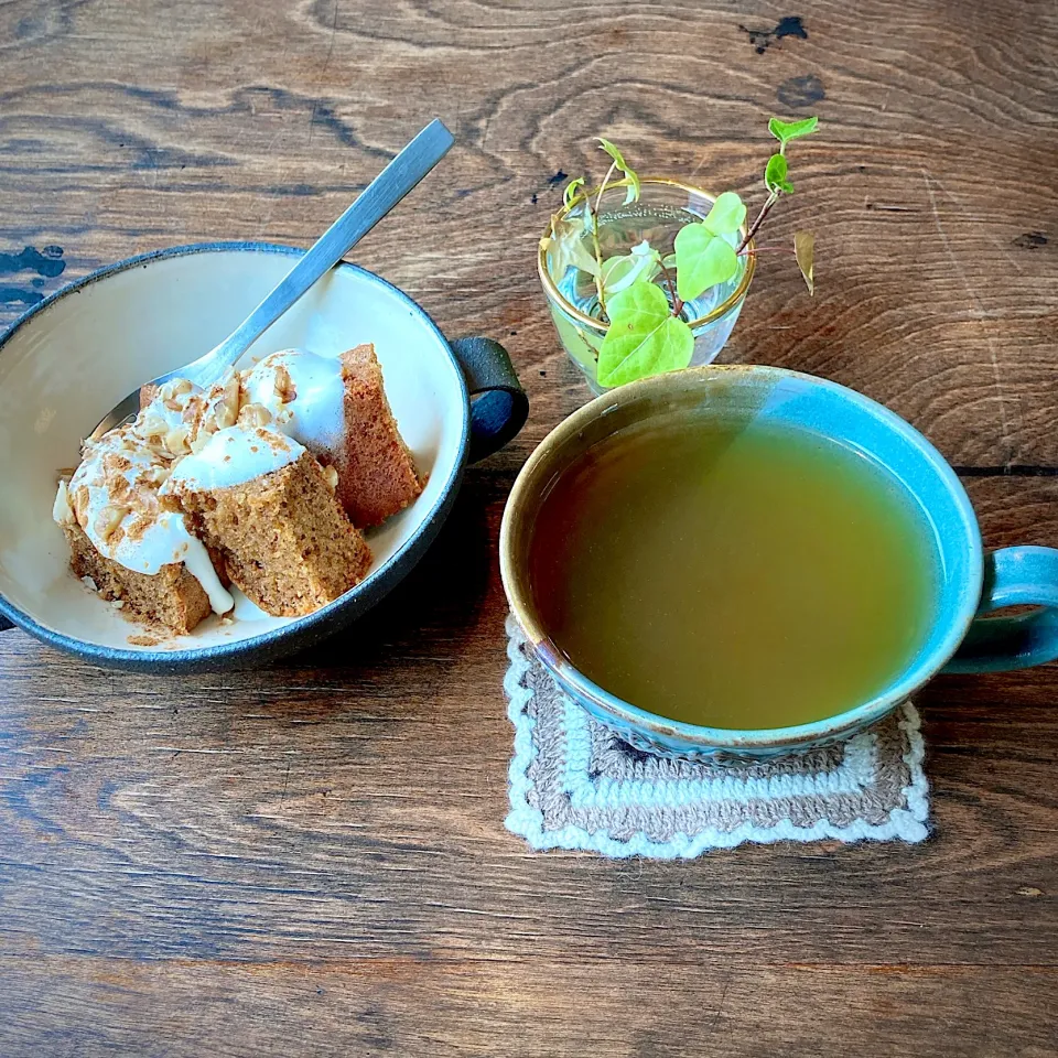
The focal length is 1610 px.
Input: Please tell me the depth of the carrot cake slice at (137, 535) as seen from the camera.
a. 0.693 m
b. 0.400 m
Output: b.
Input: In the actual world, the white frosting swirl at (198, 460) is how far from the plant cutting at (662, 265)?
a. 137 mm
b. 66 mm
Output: a.
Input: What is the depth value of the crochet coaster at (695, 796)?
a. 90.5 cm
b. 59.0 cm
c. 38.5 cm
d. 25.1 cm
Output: c.
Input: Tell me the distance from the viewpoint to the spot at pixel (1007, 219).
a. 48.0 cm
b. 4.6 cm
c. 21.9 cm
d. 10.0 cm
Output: a.
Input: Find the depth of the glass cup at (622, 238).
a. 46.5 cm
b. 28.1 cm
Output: a.
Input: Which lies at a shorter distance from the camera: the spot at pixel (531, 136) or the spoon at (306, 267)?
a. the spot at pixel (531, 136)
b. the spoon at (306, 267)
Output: b.
